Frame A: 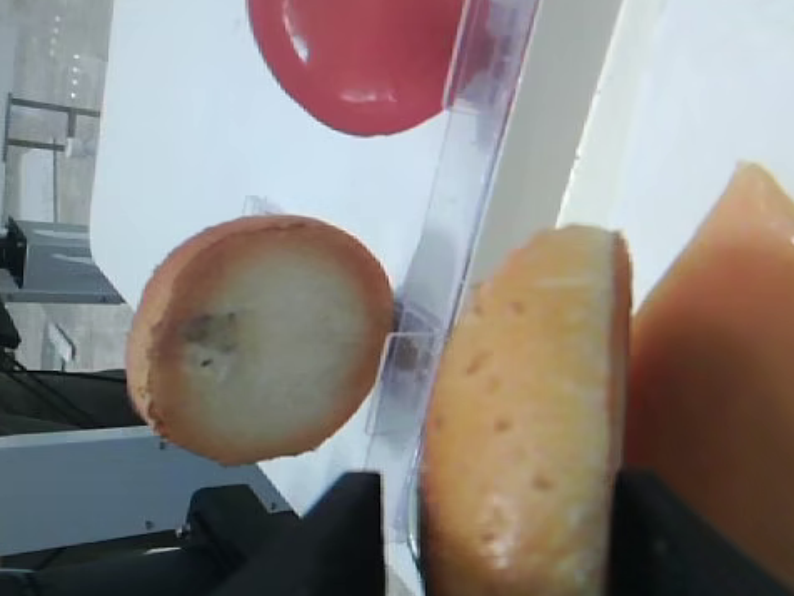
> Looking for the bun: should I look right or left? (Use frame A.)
left
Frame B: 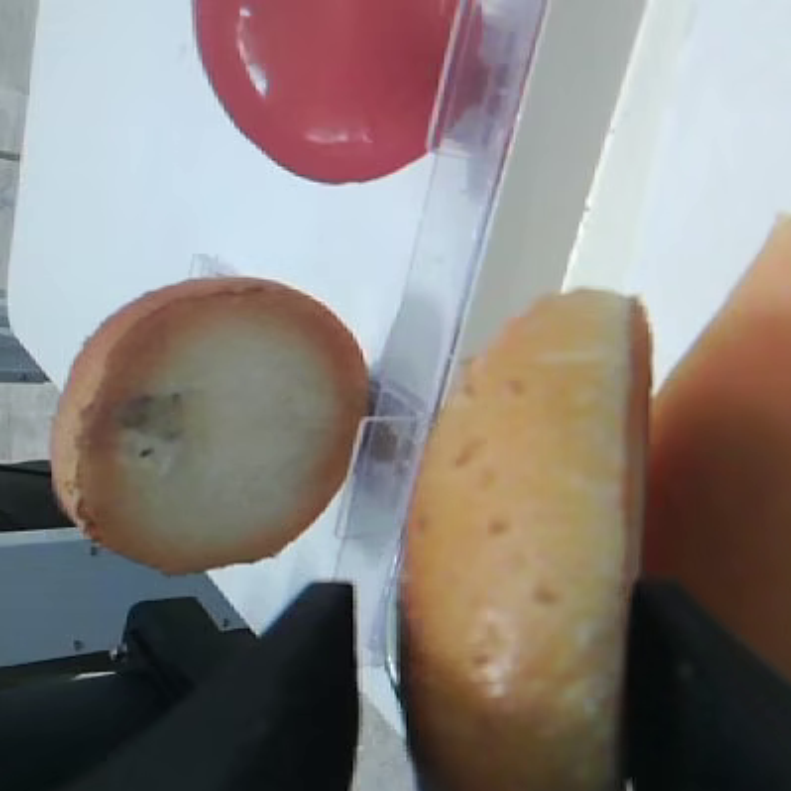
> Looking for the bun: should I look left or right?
left
